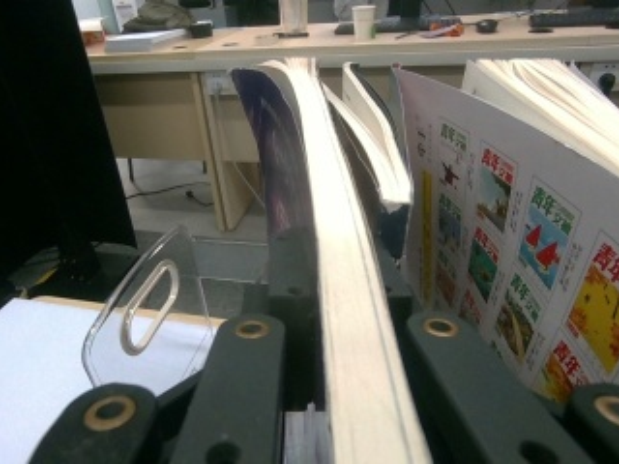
In camera coordinates, point (414, 53) has a depth of 127.6cm.
Along the camera's viewing axis, the magazine at (347, 290) is 7.3cm out.
From the look of it, point (590, 352) is 12.0cm from the camera.
Along the camera's viewing axis, point (496, 244) is 17.3cm out.
The magazine at (347, 290) lies at a distance from point (496, 244) of about 12.1cm.
The distance from the camera to point (432, 72) is 131.0cm.
